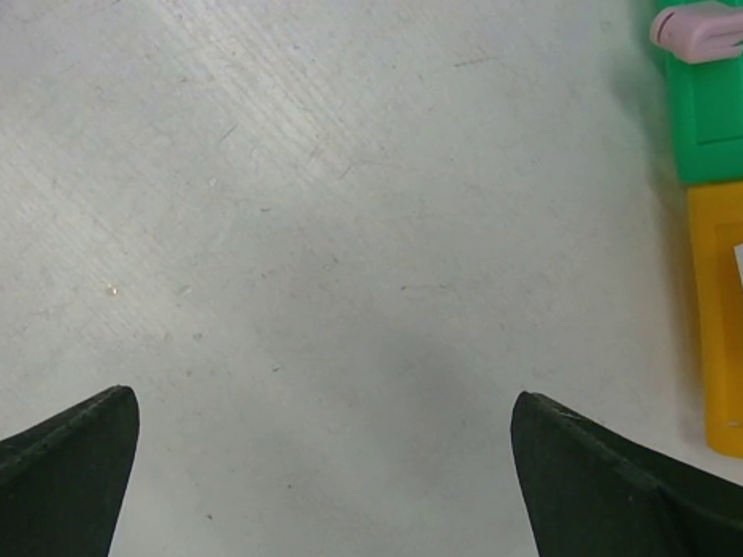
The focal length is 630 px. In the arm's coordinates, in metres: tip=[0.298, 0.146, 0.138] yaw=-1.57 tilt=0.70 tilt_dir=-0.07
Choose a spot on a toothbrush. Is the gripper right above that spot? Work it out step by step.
Toothbrush: at (704, 32)
Where the gripper would land: (309, 316)
Gap right in the image: about 0.133 m
Gap up in the image: about 0.108 m
Image right, in the arm's axes = (cos(yaw), sin(yaw)) = (cos(-1.57), sin(-1.57)) = (0.001, -1.000)
Image up, in the arm's axes = (-sin(yaw), cos(yaw)) = (1.000, 0.001)
Move = gap right * image right + gap up * image up = 0.133 * (0.001, -1.000) + 0.108 * (1.000, 0.001) = (0.108, -0.133) m
Target = tip + move = (0.298, 0.146) + (0.108, -0.133) = (0.406, 0.013) m
Length of the move = sqrt(0.108^2 + (-0.133)^2) = 0.171 m
Lined up (within 0.02 m)? 0.171 >= 0.02, so no
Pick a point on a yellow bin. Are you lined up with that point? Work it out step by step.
Yellow bin: at (735, 211)
Where the gripper would land: (309, 316)
Gap right in the image: about 0.164 m
Gap up in the image: about 0.048 m
Image right, in the arm's axes = (cos(yaw), sin(yaw)) = (cos(-1.57), sin(-1.57)) = (0.001, -1.000)
Image up, in the arm's axes = (-sin(yaw), cos(yaw)) = (1.000, 0.001)
Move = gap right * image right + gap up * image up = 0.164 * (0.001, -1.000) + 0.048 * (1.000, 0.001) = (0.048, -0.164) m
Target = tip + move = (0.298, 0.146) + (0.048, -0.164) = (0.346, -0.018) m
Length of the move = sqrt(0.048^2 + (-0.164)^2) = 0.171 m
Lined up (within 0.02 m)? 0.171 >= 0.02, so no
